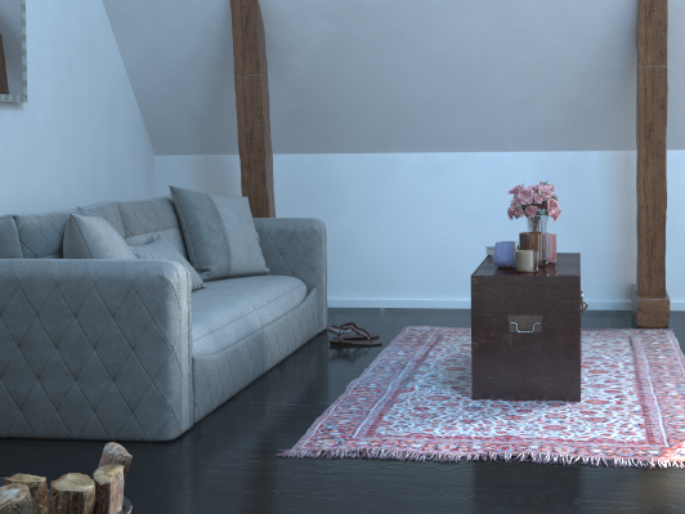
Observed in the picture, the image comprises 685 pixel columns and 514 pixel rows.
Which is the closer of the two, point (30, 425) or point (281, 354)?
point (30, 425)

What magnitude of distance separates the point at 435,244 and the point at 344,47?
135 cm

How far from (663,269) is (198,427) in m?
3.04

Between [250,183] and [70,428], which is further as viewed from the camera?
[250,183]

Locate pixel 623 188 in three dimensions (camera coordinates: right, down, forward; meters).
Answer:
(1.67, -0.40, 6.69)

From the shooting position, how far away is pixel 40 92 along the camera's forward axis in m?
5.77

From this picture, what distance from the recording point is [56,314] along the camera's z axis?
4.02 metres

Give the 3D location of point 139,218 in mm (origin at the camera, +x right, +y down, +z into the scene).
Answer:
(-941, -184, 5395)

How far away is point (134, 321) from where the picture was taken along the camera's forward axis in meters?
3.97

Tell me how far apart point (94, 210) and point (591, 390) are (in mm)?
2227

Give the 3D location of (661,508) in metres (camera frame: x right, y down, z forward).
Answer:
(0.88, 0.69, 3.16)

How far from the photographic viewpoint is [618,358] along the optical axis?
17.3 ft

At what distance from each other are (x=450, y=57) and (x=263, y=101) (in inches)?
42.5

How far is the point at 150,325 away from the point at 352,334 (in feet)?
7.49

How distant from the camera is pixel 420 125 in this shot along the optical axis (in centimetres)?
677

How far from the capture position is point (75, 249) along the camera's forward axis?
14.0 ft

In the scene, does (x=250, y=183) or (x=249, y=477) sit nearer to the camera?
(x=249, y=477)

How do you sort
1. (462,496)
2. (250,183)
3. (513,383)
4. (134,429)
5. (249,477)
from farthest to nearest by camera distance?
(250,183)
(513,383)
(134,429)
(249,477)
(462,496)

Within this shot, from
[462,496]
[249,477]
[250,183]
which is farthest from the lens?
[250,183]

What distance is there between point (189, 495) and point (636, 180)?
3.53 m

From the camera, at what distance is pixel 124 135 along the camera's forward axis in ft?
22.3

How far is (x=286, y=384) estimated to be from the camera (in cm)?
490

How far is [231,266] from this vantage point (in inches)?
227
